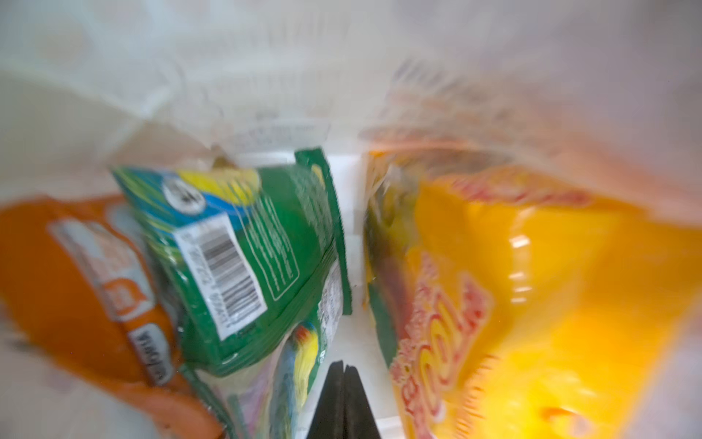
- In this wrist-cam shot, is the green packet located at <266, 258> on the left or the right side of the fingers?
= left
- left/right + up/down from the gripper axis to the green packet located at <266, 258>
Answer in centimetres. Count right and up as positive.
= [-2.6, 3.9]
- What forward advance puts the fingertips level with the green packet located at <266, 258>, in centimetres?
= 1.7
